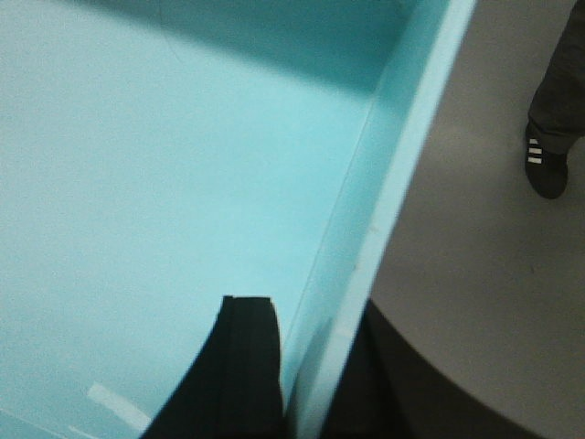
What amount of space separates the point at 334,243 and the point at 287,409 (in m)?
0.08

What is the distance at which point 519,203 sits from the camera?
1.24 m

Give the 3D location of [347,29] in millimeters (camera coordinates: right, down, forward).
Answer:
(23, -73, 190)

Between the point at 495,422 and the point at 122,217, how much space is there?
0.17 m

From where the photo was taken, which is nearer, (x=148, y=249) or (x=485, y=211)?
(x=148, y=249)

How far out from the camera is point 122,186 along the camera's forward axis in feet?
0.65

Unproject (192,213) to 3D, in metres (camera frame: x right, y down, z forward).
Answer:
(-0.043, 0.004, 0.197)

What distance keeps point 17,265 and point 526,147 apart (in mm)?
1323

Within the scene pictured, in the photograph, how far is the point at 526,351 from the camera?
1.21 meters

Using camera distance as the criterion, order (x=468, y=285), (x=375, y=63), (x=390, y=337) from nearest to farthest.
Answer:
(x=390, y=337) → (x=375, y=63) → (x=468, y=285)

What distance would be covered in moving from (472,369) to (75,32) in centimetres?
124.5

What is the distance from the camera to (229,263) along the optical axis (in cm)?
20.0

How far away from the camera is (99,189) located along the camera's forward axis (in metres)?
0.20

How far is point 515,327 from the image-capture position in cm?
121.0

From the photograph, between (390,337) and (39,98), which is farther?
(39,98)

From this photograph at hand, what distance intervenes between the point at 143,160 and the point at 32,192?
2.02 inches

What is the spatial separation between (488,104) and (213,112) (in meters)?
1.27

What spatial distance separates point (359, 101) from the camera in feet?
0.65

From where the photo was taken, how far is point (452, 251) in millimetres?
1209

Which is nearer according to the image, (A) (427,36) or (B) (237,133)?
(A) (427,36)

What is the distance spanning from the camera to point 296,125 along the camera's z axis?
19.8 cm

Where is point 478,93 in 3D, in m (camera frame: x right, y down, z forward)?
(0.531, -0.316, 1.297)

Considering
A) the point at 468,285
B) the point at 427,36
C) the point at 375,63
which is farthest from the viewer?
the point at 468,285
